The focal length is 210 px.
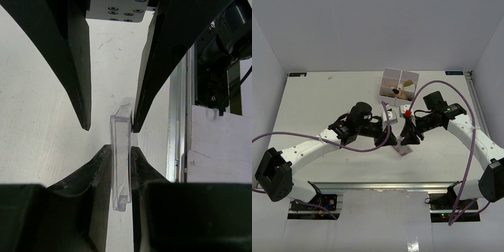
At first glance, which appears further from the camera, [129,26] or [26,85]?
[129,26]

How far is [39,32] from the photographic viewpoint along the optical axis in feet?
0.29

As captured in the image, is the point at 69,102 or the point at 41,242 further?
the point at 69,102

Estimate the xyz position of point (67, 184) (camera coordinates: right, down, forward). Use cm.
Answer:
(-2.3, 2.3, 8.0)

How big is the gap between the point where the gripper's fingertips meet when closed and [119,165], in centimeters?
2.3

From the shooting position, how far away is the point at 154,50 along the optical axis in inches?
3.82

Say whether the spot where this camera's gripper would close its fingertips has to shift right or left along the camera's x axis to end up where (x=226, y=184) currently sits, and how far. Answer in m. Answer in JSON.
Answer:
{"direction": "right", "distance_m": 0.020}

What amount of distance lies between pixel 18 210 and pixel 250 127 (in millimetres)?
465

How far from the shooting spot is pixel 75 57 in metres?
0.11

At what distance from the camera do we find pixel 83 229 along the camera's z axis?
0.06 m

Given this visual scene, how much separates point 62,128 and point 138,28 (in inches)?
10.16

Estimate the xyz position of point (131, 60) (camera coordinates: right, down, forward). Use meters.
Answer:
(0.011, -0.125, 0.397)

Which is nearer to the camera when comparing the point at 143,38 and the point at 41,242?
the point at 41,242

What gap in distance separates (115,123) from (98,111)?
234mm

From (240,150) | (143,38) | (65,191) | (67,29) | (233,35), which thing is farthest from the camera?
(143,38)

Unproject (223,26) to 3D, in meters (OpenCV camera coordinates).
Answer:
(0.156, -0.159, 0.326)

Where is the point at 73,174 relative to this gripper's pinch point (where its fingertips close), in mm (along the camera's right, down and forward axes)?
(-20, 4, -57)

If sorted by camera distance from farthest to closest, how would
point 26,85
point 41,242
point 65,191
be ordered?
point 26,85 → point 65,191 → point 41,242

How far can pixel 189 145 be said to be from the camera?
0.37 m

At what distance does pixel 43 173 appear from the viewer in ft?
1.01

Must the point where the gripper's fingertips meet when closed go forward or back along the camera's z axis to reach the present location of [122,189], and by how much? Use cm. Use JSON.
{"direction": "back", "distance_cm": 1.9}

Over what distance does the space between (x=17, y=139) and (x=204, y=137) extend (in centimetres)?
31.9

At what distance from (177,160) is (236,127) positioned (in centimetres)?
14.7

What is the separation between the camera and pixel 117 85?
375 mm

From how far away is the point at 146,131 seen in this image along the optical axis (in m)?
0.36

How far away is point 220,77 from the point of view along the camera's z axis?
0.42m
